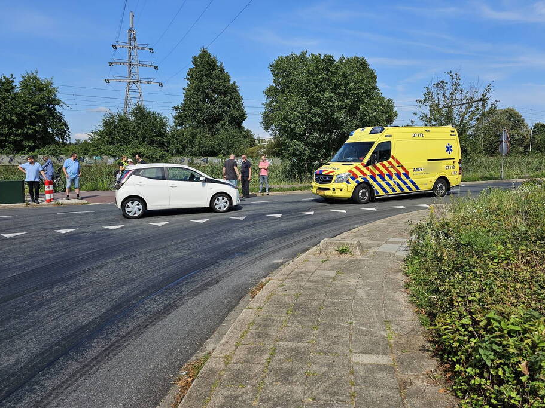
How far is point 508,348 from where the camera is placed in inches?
104

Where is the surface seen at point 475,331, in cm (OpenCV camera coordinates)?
(143, 90, 307)

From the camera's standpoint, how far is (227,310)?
4.98 meters

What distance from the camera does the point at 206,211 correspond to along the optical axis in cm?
1418

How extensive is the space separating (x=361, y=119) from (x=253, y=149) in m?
23.1

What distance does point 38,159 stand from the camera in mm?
24808

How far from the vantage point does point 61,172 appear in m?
24.2

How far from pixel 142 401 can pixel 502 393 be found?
2339 mm

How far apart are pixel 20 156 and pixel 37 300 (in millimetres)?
23741

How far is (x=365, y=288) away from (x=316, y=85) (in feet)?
81.0

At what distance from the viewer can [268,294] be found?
499 centimetres

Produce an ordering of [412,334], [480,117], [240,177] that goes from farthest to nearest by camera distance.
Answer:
[480,117] > [240,177] > [412,334]

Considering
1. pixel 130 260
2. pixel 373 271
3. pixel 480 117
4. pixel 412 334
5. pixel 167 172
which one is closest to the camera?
pixel 412 334

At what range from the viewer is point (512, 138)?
70.7 meters

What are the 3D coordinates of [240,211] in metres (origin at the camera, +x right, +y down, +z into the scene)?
(-1.02, 0.24, 13.91)

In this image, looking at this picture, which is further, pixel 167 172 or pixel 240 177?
pixel 240 177

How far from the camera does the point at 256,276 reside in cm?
639

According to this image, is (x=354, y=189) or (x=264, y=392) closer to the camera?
(x=264, y=392)

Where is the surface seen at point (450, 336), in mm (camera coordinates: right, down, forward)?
(1263, 940, 3088)

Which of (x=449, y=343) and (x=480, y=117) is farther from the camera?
(x=480, y=117)

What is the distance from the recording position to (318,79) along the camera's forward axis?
27879 millimetres

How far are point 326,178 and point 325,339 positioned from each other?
12014mm

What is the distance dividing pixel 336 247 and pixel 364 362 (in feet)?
12.4
